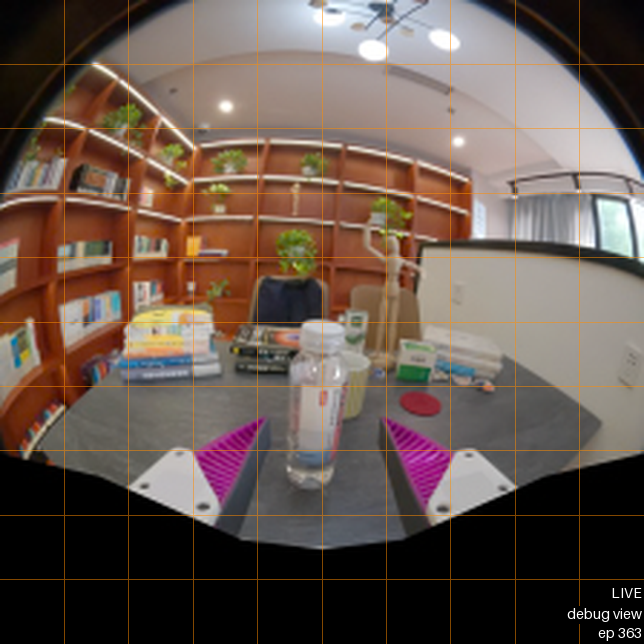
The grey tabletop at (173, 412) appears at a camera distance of fourteen inches.
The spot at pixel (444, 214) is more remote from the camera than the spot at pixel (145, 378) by eighty-five inches.
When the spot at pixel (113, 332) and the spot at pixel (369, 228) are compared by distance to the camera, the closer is the spot at pixel (369, 228).
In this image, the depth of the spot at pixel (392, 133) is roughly seventy-six inches.
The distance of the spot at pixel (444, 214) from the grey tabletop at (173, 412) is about one hundred twenty-three inches.
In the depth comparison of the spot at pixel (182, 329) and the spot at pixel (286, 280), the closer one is the spot at pixel (182, 329).
